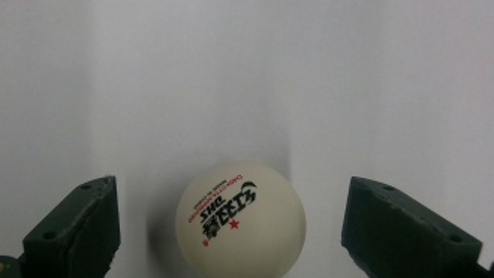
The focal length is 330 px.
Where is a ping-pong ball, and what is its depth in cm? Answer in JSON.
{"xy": [240, 220], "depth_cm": 8.6}
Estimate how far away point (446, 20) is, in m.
0.130
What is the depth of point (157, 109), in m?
0.119
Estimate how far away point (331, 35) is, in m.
0.124
